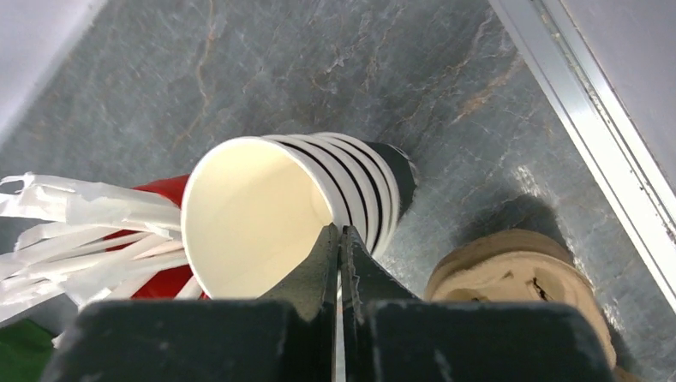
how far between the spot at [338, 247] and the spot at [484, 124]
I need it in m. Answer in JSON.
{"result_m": 0.228}
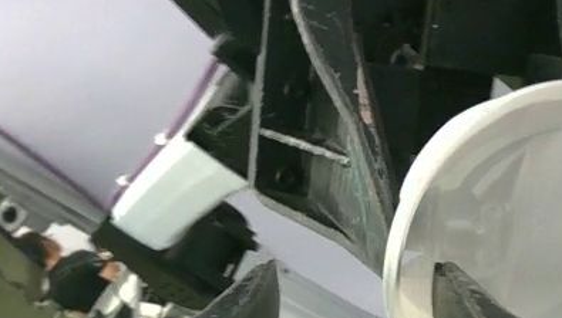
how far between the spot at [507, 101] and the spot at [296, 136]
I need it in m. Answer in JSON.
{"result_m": 0.079}
